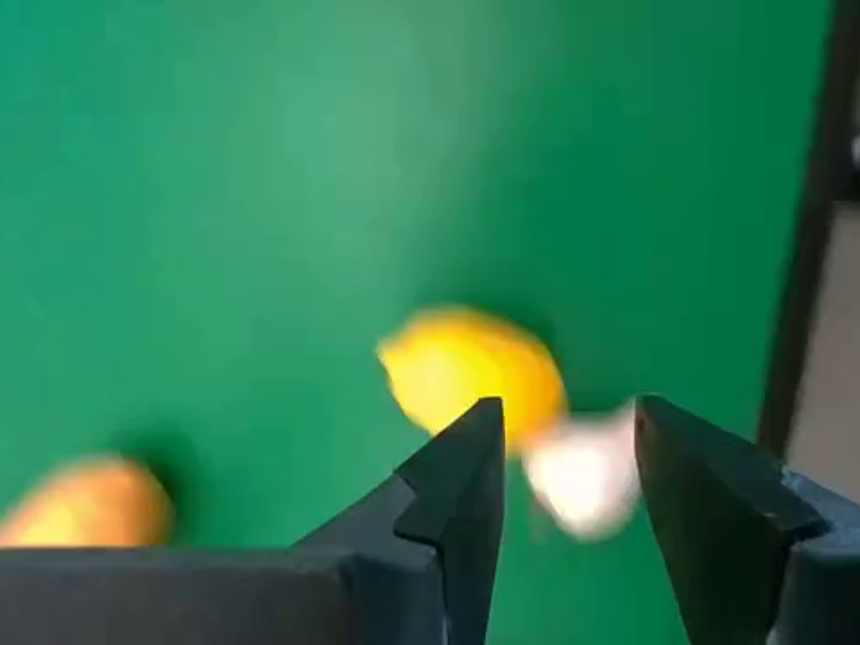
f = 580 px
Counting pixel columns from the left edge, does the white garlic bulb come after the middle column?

Yes

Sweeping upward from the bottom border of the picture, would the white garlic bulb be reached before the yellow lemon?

Yes

